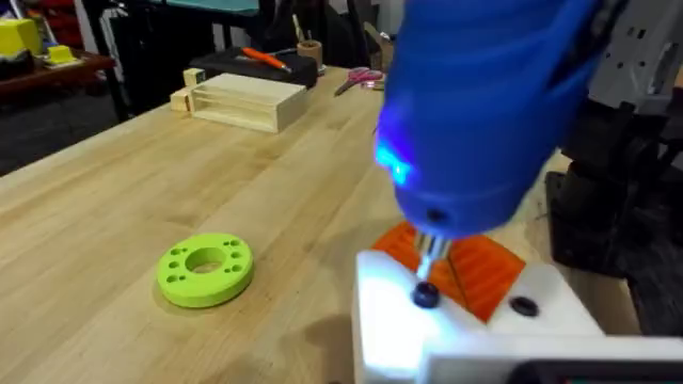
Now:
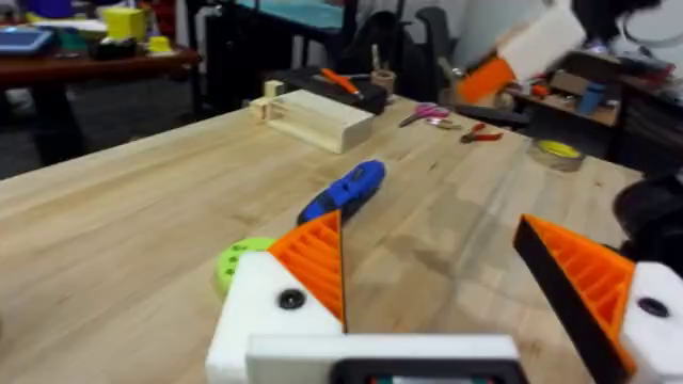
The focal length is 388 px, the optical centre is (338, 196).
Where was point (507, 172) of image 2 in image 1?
hidden
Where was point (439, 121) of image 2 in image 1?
[374, 83]
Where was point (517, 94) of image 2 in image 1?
hidden
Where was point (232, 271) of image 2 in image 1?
[174, 278]
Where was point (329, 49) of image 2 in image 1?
[251, 34]
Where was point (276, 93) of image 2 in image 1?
[197, 81]
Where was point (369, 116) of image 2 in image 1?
[301, 89]
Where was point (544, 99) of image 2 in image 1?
hidden
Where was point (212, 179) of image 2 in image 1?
[139, 184]
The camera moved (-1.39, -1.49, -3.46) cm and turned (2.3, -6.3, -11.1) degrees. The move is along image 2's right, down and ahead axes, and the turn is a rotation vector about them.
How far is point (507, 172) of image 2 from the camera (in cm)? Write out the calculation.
In image 1: hidden, so can't triangulate
Depth ≈ 74.4 cm
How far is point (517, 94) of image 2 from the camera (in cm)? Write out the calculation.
In image 1: hidden, so can't triangulate
Depth ≈ 189.0 cm
